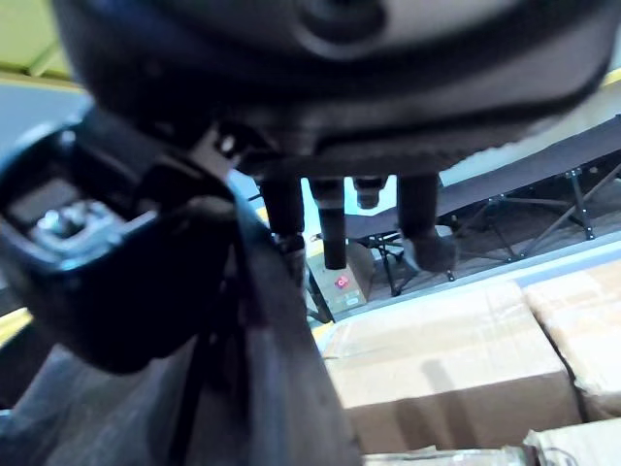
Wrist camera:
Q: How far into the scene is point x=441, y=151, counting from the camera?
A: approx. 6.3 centimetres
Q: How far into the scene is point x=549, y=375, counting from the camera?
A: approx. 23.6 centimetres
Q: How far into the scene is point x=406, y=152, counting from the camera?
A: approx. 6.2 centimetres
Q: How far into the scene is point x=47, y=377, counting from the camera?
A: approx. 6.2 centimetres
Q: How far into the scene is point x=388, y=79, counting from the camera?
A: approx. 4.9 centimetres
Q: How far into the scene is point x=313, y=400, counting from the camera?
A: approx. 6.0 centimetres
